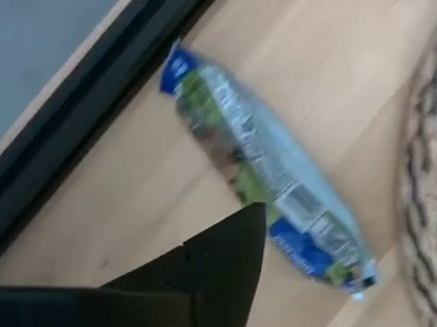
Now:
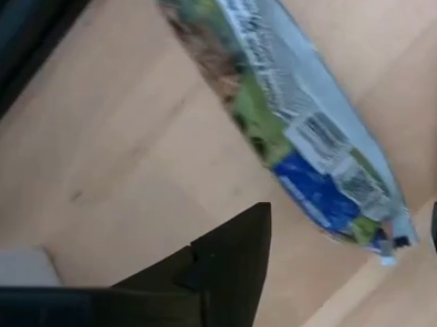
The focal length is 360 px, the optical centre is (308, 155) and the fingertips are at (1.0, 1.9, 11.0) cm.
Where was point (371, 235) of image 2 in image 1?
[344, 277]
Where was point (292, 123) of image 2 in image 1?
[280, 195]
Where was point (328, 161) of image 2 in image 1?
[308, 223]
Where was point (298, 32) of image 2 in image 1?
[282, 126]
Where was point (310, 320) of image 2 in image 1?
out of view
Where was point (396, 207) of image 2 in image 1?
[363, 254]
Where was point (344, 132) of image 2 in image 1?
[320, 198]
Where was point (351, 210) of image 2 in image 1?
[328, 259]
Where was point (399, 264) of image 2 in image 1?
[372, 301]
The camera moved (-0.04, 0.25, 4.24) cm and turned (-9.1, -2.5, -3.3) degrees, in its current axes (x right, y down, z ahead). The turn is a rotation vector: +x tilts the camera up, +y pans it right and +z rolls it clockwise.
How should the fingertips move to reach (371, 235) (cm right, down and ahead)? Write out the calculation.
In image 1: (344, 277)
Lens distortion: small
Without the rotation = (344, 277) rotated by (9.1, 2.5, 3.3) degrees = (353, 219)
Disparity in x = 353 − 371 = -18 px
Pixels from centre = 353 − 308 = 45 px
Depth = (focal length × move right − pixels from centre × move ahead) / disparity = (360 × (-0.04) − 45 × 4.24) / (-18) = (-14.4 − 190.8) / (-18) = -205.2 / (-18) = 11.4 cm
Right of the camera = (x − centre x) × depth / focal length = (371 − 308) × 11.4 / 360 = 2.0 cm
Down from the camera = (y − centre y) × depth / focal length = (235 − 155) × 11.4 / 360 = 2.5 cm
Offset = (right, down, depth) − fingertips = (2.0, 2.5, 11.4) − (1.0, 1.9, 11.0) = (1.0, 0.6, 0.4) cm
If I closed now, would that point be between the fingertips? yes
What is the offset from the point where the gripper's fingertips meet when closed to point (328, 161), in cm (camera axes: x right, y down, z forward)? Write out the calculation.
In image 1: (308, 223)
Lens distortion: small
Without the rotation = (308, 223) rotated by (9.1, 2.5, 3.3) degrees = (321, 165)
Disparity in x = 321 − 328 = -7 px, too small to triangulate
Depth ≈ 11.7 cm
Right of the camera = (x − centre x) × depth / focal length = (328 − 308) × 11.7 / 360 = 0.7 cm
Down from the camera = (y − centre y) × depth / focal length = (161 − 155) × 11.7 / 360 = 0.2 cm
Offset = (right, down, depth) − fingertips = (0.7, 0.2, 11.7) − (1.0, 1.9, 11.0) = (-0.3, -1.7, 0.7) cm
If I closed now, would that point be between the fingertips? maybe
